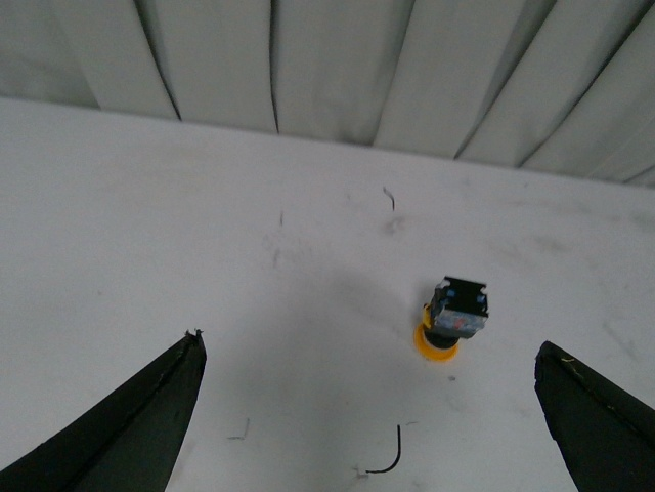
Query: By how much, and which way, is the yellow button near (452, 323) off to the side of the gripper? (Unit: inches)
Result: 3.2 in to the right
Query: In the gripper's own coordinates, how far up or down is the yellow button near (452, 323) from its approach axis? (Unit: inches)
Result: 4.8 in down
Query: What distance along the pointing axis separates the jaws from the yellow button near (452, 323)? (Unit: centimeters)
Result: about 15.2 cm
